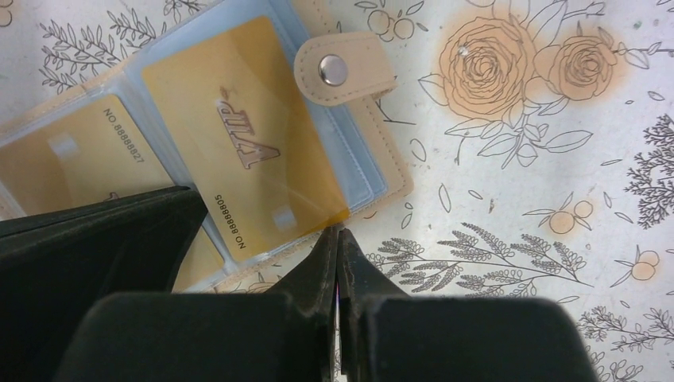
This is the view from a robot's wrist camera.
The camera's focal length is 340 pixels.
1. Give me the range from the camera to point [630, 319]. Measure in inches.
roughly 6.5 inches
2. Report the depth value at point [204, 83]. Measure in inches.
roughly 5.2 inches
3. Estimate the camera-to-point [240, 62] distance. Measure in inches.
roughly 5.2 inches
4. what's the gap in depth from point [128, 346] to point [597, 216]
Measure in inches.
roughly 4.9 inches
